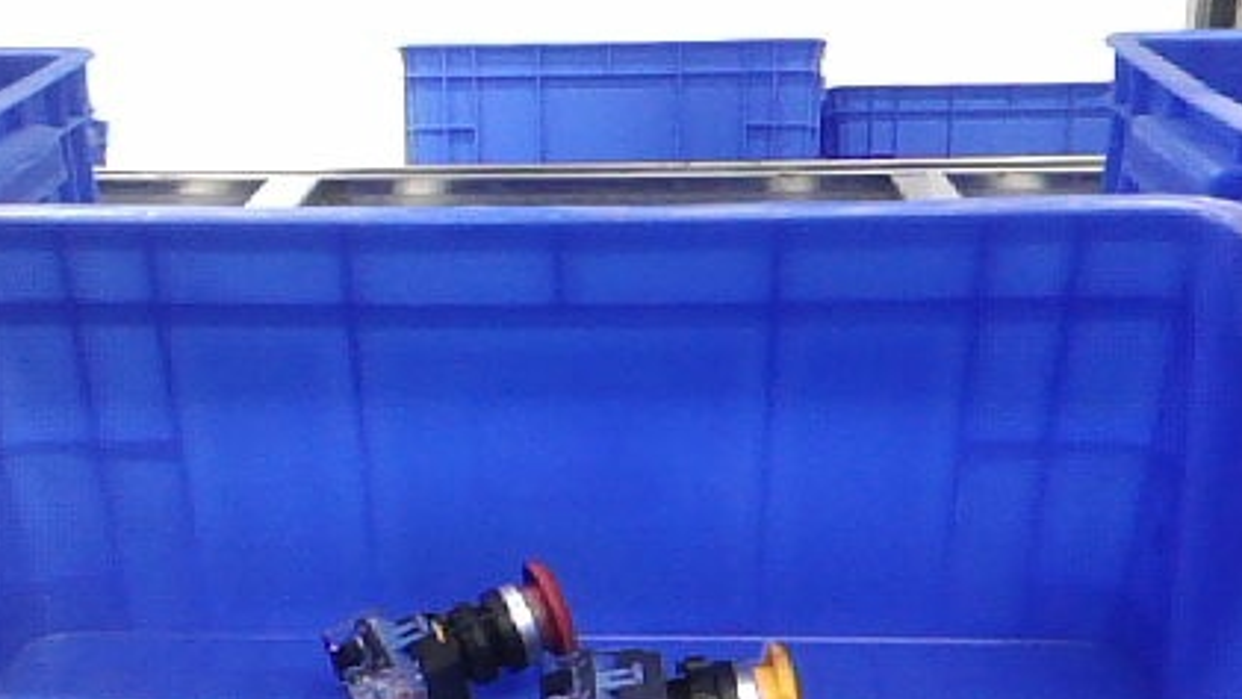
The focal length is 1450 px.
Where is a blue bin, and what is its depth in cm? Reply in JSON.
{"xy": [532, 104], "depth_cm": 148.8}
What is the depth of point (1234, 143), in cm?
57.2
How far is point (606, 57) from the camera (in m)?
1.469
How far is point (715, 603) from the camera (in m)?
0.523
